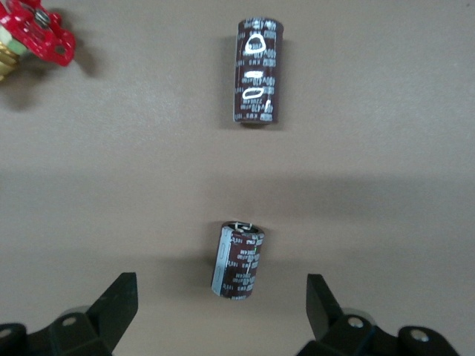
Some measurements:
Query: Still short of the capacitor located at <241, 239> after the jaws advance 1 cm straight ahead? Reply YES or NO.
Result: YES
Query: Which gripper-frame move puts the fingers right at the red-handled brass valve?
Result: Left: 10.5 cm; up: 14.6 cm; forward: 0.6 cm
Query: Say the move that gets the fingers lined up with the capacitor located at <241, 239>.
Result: Right: 1.1 cm; up: 2.3 cm
